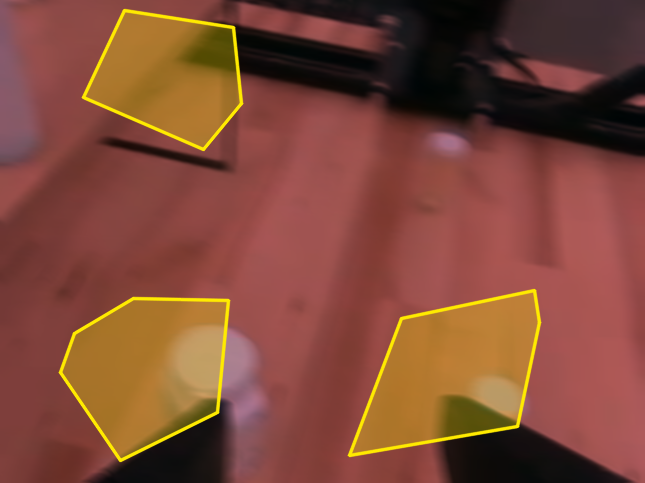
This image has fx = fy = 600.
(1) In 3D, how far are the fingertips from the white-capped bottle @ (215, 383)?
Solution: 6.4in
